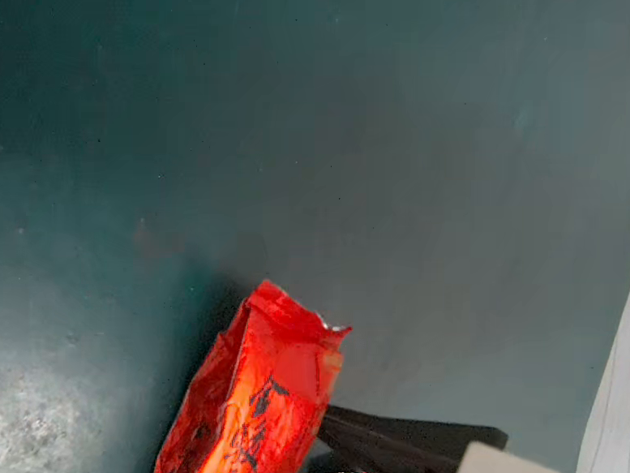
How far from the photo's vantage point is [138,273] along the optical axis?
0.162m

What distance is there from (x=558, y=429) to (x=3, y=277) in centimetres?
55.6

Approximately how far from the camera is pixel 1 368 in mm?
133

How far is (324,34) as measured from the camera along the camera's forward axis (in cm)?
20.5

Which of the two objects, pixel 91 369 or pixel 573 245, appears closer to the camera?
pixel 91 369

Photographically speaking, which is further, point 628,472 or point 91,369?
point 628,472

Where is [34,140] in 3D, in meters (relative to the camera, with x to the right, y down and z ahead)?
(-0.071, -0.023, 0.132)

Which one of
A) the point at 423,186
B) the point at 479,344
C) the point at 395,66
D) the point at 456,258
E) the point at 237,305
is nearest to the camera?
the point at 237,305

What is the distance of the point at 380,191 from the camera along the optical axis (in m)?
0.250

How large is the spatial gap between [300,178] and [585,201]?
0.320m

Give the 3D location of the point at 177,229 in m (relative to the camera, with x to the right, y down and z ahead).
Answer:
(-0.045, -0.002, 0.170)

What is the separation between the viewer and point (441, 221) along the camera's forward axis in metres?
0.298

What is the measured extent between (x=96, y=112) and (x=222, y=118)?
0.143 feet

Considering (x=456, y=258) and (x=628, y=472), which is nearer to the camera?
(x=456, y=258)

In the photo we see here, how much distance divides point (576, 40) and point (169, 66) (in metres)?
0.295

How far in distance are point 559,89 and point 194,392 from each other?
11.64 inches

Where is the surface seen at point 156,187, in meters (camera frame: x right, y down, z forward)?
(-0.049, -0.014, 0.162)

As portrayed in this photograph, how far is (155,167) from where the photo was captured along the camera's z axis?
160 mm

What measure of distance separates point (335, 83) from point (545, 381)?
371mm

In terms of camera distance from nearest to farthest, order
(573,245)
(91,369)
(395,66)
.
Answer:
(91,369)
(395,66)
(573,245)

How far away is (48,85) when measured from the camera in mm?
133

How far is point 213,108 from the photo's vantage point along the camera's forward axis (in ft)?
0.569

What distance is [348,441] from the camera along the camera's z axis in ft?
0.714
